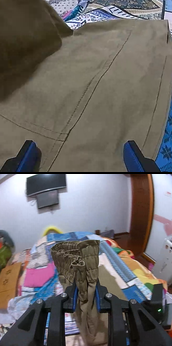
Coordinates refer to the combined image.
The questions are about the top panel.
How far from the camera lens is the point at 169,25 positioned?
1.083 feet

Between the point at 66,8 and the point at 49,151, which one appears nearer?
the point at 49,151

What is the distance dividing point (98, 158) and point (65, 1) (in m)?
0.699

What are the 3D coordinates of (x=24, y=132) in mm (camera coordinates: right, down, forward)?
(-52, 38, 126)

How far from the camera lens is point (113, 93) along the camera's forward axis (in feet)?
0.493

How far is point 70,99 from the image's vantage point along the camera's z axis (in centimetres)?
14.7

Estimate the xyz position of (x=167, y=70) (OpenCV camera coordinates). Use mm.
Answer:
(97, -20, 178)

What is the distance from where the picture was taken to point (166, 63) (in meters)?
0.189

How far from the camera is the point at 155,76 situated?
6.64 inches

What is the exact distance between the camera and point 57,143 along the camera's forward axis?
0.388 ft

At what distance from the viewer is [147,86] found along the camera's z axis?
158 millimetres

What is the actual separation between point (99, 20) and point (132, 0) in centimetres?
14.8

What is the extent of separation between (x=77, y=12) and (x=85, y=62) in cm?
32.5

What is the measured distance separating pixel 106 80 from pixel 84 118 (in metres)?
0.049

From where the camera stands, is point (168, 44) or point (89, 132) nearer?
point (89, 132)

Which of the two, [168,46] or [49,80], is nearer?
[49,80]

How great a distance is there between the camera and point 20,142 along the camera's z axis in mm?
119

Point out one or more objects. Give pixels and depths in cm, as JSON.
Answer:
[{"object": "pants", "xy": [56, 87], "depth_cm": 15.8}]
